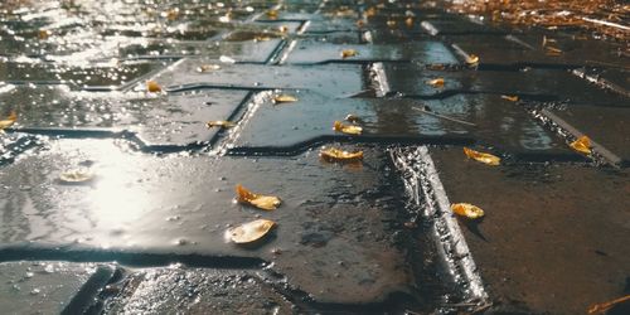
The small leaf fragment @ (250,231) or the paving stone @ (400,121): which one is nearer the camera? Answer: The small leaf fragment.
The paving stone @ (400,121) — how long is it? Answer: Roughly 19.0 cm at its longest.
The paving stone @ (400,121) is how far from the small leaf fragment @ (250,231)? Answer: ~16.5 cm
